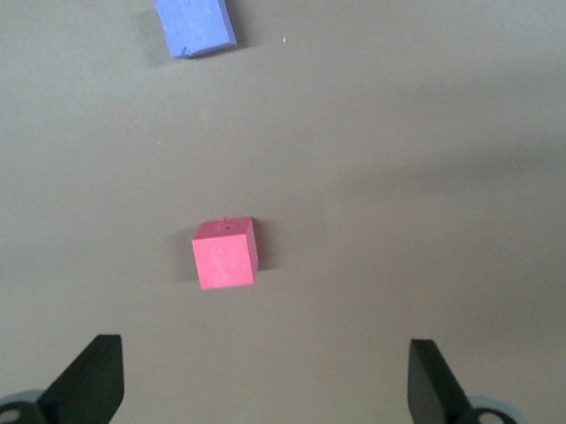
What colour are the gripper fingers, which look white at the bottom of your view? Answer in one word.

Black

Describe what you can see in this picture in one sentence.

A pink cube and a partly visible blue block sit on a plain grey surface, with two dark gripper fingers at the bottom corners.

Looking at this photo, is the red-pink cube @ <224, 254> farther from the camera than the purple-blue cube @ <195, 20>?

Yep.

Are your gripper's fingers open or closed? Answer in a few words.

Wide open

